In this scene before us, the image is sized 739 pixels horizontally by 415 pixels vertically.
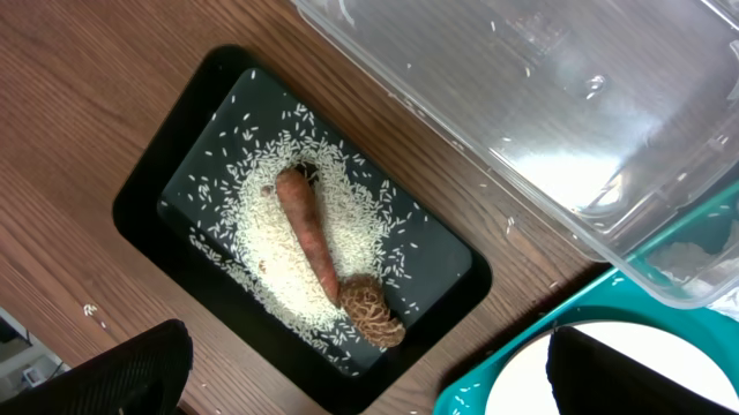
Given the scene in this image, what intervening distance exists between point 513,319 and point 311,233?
0.185 metres

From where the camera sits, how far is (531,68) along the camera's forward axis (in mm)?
273

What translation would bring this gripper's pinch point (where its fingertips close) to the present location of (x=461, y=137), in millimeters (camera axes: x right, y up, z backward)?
(71, 89, -194)

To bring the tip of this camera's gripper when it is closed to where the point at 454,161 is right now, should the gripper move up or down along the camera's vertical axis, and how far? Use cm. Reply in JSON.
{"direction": "up", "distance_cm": 7.1}

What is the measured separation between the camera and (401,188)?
30.7 cm

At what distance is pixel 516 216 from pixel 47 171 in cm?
43.0

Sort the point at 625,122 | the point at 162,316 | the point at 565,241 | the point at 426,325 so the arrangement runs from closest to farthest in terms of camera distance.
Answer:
the point at 625,122, the point at 565,241, the point at 426,325, the point at 162,316

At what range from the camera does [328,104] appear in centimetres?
30.3

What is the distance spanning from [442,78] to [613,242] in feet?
0.596

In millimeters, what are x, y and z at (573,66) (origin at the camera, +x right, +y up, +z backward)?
(146, 103, -268)

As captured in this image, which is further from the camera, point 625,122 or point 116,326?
point 116,326

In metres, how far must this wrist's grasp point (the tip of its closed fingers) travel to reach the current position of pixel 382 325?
0.221

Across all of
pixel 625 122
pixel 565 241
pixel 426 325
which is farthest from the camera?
pixel 426 325

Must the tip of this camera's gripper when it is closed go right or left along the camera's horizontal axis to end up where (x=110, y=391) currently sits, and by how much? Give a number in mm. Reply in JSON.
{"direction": "left", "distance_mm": 46}

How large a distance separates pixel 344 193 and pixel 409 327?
131 mm

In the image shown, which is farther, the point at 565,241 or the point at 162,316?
the point at 162,316

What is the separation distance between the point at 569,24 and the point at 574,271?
0.612ft

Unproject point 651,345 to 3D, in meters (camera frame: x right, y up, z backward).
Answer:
(0.220, -0.107, -0.291)

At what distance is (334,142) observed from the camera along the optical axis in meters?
0.307

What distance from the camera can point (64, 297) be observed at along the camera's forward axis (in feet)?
1.256

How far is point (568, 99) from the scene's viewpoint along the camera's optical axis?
0.273m

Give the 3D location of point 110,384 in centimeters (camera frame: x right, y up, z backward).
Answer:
(-4.7, -3.2, -6.7)

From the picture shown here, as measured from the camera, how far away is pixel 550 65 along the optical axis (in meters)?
0.270

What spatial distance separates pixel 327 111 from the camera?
0.304 m

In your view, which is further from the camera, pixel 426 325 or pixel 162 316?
pixel 162 316

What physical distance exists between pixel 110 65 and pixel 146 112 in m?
0.050

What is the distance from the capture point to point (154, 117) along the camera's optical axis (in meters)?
0.326
